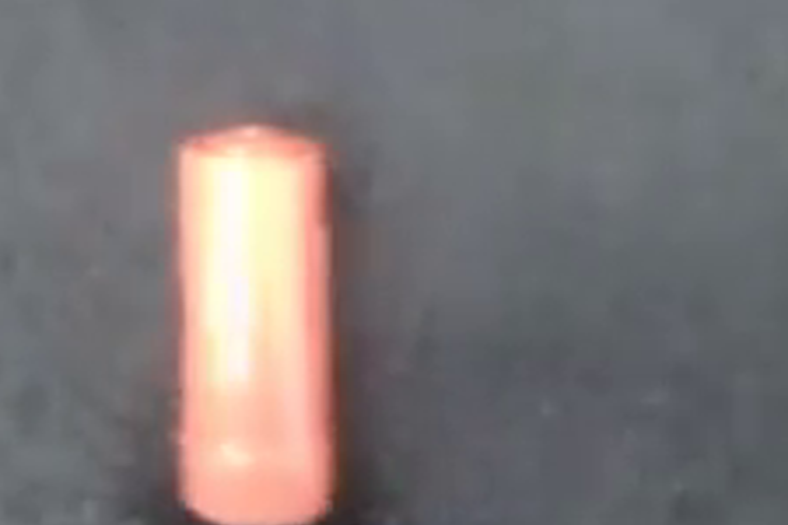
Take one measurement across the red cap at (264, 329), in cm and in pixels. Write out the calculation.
Real span ≈ 1.0 cm
Edges: (180, 329), (334, 329)
Span in the image = 334 - 180 = 154 px
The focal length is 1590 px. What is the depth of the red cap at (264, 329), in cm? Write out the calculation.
Depth = focal length * real span / span in the image = 1590 * 1.0 / 154 = 10.3 cm
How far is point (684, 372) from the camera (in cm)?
11.5
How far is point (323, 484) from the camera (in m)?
0.109
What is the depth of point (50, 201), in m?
0.108
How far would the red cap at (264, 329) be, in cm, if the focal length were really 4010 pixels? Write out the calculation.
Depth = focal length * real span / span in the image = 4010 * 1.0 / 154 = 26.0 cm
